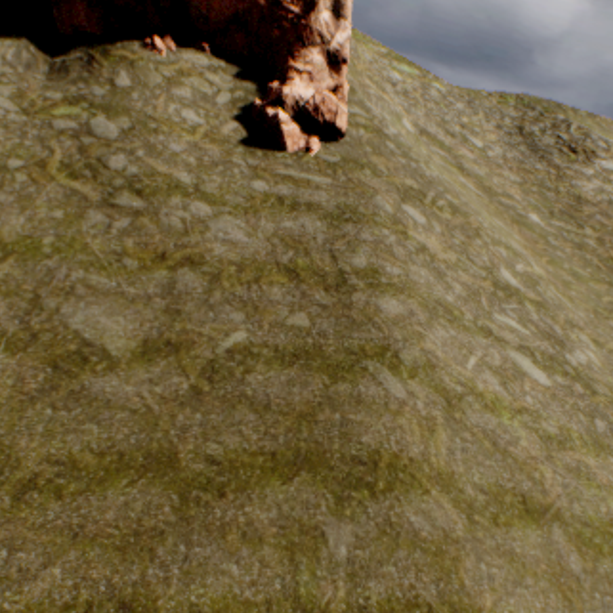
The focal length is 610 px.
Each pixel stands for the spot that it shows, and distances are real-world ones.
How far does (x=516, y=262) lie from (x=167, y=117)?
1314 centimetres

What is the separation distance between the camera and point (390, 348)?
50.0 feet

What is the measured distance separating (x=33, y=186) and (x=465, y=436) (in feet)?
43.8

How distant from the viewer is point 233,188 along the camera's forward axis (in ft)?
64.6

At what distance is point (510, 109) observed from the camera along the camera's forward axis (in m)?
47.3

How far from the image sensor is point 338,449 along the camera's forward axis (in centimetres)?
1273

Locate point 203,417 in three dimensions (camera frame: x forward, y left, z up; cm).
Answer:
(1313, 221, -244)

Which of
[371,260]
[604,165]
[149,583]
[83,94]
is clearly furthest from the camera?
[604,165]

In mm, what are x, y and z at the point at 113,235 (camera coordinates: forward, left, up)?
(17182, 5051, 1705)

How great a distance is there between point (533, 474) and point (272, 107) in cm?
1520

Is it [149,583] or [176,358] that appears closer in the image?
[149,583]

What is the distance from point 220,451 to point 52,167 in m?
10.6

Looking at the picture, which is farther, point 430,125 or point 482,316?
point 430,125

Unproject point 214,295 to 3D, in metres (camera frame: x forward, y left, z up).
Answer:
(16.08, 2.29, 0.17)

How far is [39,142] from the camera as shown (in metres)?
19.4

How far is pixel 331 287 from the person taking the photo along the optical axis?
55.0 feet

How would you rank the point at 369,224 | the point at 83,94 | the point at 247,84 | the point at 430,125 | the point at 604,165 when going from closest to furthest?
1. the point at 369,224
2. the point at 83,94
3. the point at 247,84
4. the point at 430,125
5. the point at 604,165

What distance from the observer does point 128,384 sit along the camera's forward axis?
13.6 m

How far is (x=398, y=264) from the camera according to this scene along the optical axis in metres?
18.4

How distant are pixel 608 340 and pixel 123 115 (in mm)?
18763

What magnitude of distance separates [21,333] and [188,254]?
469 cm

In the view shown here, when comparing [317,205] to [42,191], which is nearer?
[42,191]

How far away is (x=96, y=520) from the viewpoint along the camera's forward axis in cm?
1107
